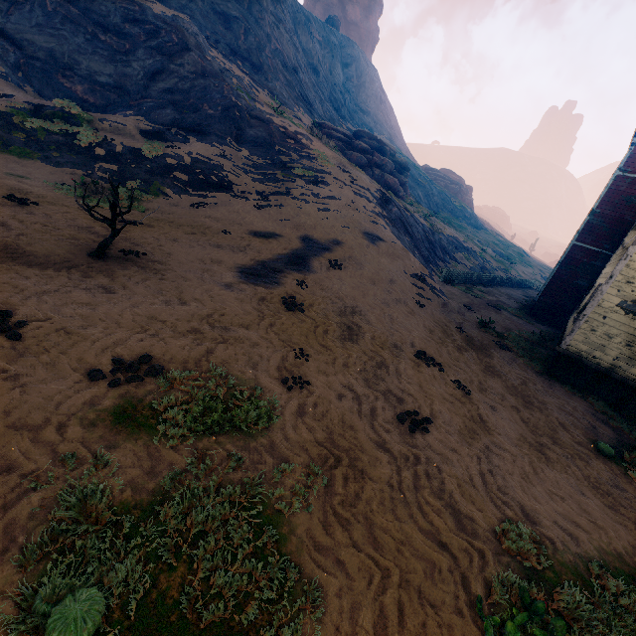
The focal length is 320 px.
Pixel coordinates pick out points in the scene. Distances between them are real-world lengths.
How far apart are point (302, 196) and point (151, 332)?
1366cm

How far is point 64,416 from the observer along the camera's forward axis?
3656 mm

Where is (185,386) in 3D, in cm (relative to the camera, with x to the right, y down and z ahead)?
(-197, 101, 471)

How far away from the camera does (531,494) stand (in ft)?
17.0

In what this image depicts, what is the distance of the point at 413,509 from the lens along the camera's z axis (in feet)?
13.3

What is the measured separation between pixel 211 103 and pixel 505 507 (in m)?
25.0

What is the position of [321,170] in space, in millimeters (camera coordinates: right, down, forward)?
(220, -9339, 20125)

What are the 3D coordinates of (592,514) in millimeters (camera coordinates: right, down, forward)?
(4519, 3228, 5230)

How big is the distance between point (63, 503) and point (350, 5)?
9756 cm

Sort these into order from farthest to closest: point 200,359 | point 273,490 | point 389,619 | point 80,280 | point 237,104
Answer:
point 237,104 > point 80,280 > point 200,359 > point 273,490 > point 389,619

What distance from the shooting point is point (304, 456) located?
427 cm

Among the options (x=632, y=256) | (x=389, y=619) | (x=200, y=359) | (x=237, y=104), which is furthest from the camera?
(x=237, y=104)

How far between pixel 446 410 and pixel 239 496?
4.68 meters

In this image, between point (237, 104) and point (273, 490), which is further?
point (237, 104)

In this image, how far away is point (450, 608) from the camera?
3141 mm

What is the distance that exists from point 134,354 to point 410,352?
6504 millimetres

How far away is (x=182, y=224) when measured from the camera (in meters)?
12.3

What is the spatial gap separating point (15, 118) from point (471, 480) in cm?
2179

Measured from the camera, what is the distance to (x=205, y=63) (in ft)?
73.8

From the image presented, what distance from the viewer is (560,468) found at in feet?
20.0

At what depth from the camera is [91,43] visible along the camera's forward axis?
19.8 metres

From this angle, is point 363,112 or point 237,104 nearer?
point 237,104

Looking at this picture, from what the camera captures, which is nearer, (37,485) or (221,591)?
(221,591)
